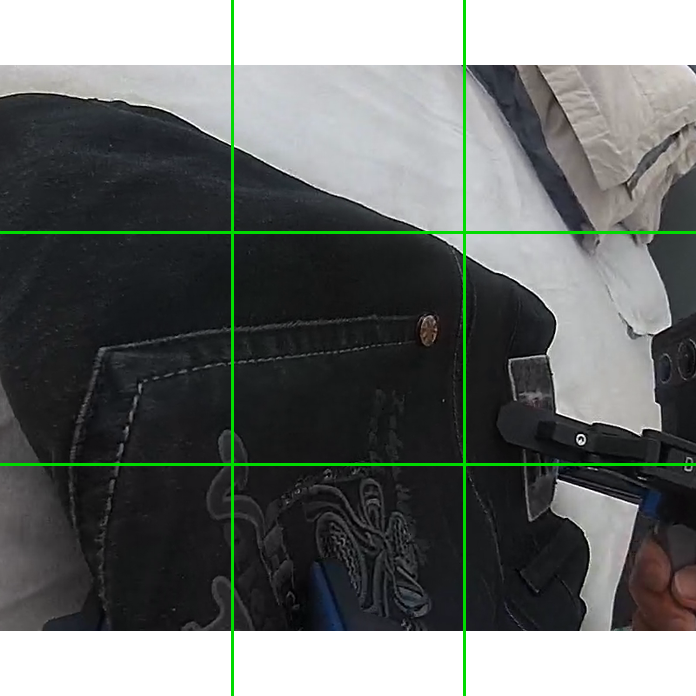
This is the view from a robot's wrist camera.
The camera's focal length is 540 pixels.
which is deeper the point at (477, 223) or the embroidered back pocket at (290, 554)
The point at (477, 223)
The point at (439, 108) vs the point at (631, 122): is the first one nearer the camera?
Yes
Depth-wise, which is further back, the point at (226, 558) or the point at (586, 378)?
The point at (586, 378)
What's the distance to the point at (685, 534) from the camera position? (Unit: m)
0.208 meters
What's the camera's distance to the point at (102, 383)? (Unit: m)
0.093 meters
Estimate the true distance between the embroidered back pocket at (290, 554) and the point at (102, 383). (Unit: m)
0.056 meters
